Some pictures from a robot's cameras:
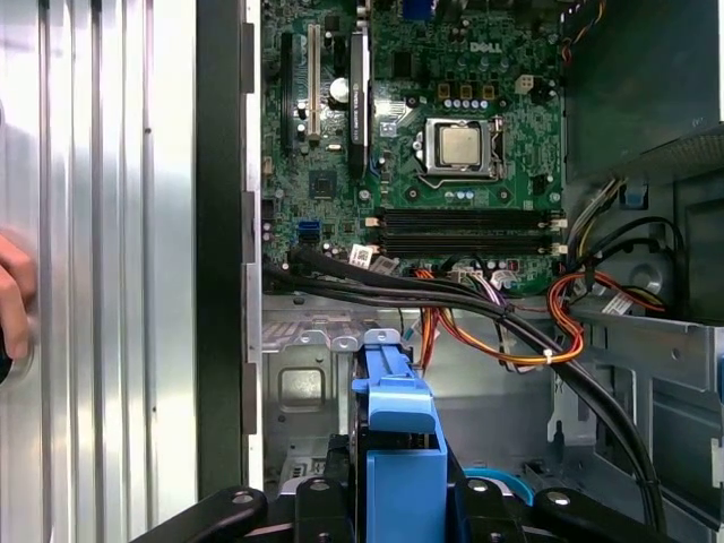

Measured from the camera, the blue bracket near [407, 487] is 116 millimetres away.
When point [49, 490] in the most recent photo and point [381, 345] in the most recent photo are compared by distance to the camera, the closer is point [381, 345] in the most recent photo.
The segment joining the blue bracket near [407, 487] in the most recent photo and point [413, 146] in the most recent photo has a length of 288 millimetres.
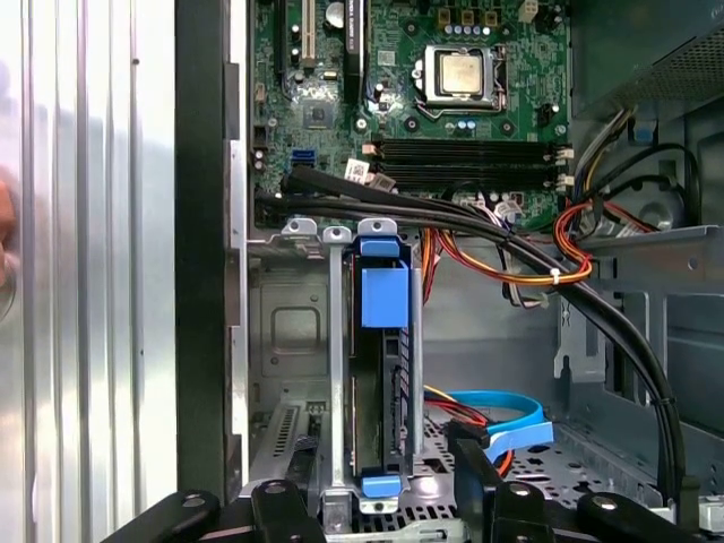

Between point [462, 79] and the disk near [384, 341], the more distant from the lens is point [462, 79].
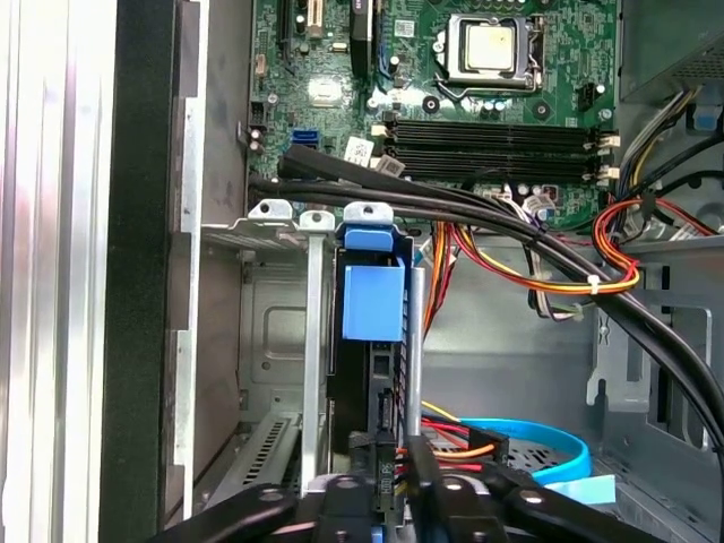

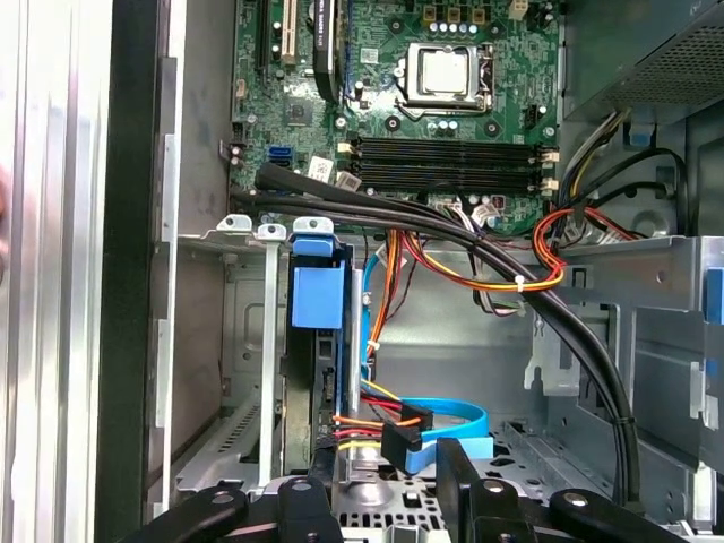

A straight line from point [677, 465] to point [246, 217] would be 223 millimetres long.
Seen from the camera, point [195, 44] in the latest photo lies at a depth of 255 millimetres.
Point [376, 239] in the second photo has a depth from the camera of 198 millimetres.
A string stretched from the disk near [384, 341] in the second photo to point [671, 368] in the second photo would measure 177 millimetres.
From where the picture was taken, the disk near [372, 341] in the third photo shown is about 160 millimetres away.
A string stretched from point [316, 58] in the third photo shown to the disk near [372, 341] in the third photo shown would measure 219 millimetres.
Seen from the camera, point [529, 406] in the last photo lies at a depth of 351 millimetres.
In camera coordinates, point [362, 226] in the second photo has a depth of 195 millimetres.
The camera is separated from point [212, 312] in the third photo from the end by 176 millimetres.
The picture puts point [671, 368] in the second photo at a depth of 253 millimetres.
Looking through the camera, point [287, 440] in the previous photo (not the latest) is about 255 millimetres away.
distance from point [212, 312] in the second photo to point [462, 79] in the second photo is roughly 267 millimetres
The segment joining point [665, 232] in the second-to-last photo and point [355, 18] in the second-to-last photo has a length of 222 millimetres.
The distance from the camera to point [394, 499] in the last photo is 214 millimetres.
